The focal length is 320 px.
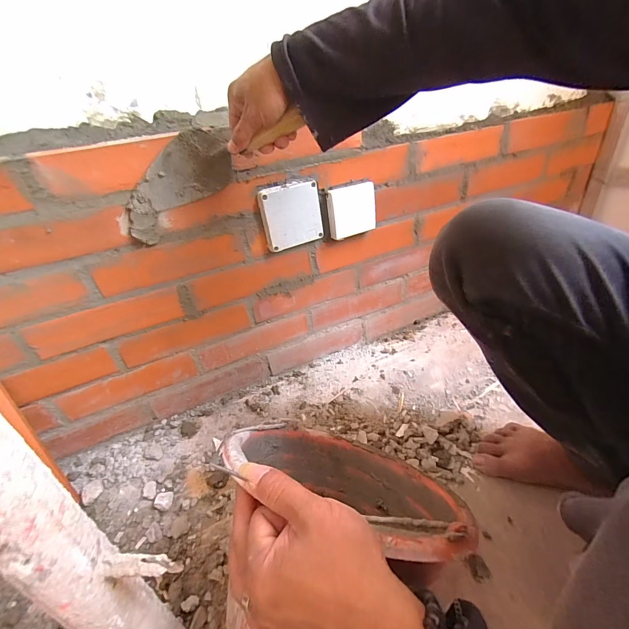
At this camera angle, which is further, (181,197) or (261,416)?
(261,416)

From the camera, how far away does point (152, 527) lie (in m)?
0.470

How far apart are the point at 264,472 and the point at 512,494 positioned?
0.409 metres

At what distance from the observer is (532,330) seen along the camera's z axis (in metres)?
0.311

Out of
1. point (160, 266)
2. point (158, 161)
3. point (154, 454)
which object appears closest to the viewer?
point (158, 161)

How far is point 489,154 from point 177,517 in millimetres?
877

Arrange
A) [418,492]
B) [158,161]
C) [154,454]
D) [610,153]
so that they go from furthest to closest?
[610,153]
[154,454]
[158,161]
[418,492]

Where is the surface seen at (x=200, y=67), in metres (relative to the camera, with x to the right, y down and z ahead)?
(-0.151, -0.327, 0.424)

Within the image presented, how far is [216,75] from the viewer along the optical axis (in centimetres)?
43.6

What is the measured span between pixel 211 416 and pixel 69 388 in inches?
9.57

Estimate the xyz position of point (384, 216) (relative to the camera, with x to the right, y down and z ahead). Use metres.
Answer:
(0.141, -0.197, 0.642)

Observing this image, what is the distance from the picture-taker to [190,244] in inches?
20.25

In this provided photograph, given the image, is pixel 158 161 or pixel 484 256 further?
pixel 158 161

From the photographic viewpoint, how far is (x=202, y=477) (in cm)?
52.8

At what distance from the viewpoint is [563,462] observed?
45.5cm

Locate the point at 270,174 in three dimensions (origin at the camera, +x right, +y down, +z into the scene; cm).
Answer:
(-7.0, -22.5, 51.4)

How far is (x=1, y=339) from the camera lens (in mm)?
467

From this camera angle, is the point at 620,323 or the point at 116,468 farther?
the point at 116,468

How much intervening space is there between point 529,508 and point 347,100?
0.567 meters

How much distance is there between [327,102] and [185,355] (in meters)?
0.475

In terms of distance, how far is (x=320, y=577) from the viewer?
18.0 centimetres

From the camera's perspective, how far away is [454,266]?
0.320m

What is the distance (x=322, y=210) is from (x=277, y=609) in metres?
0.528
